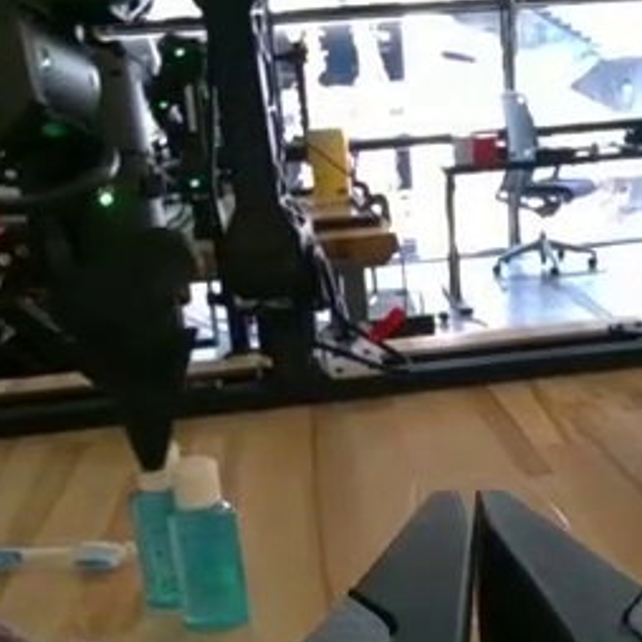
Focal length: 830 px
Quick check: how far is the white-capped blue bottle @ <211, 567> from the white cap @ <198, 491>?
0.042 metres

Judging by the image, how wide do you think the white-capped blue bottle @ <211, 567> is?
0.031 metres

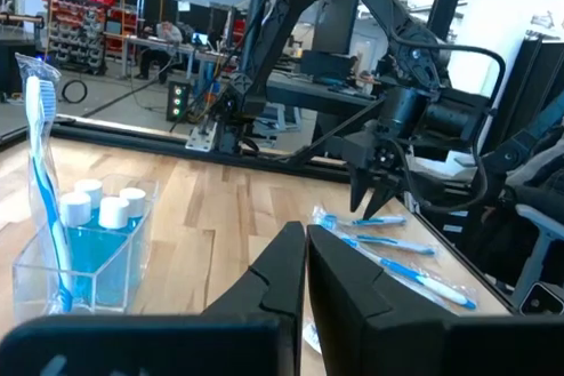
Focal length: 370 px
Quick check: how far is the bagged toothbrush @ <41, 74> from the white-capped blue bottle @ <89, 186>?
0.114 metres

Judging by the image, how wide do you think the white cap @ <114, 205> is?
0.024 metres

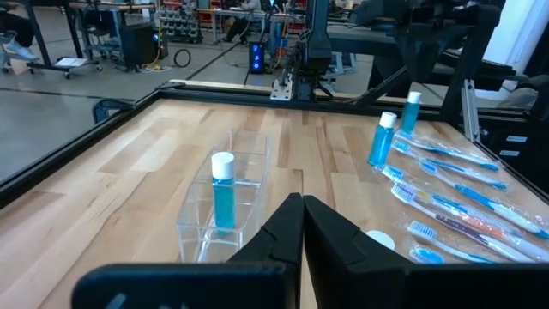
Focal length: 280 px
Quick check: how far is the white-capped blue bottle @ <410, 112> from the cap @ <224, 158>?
0.479 metres

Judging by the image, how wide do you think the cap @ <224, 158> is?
0.021 metres

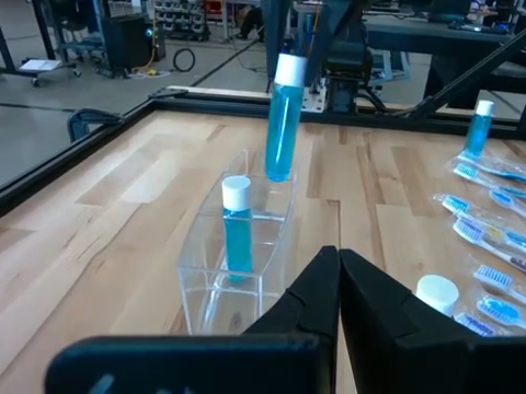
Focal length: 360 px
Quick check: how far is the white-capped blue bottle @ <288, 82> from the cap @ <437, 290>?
0.164 metres

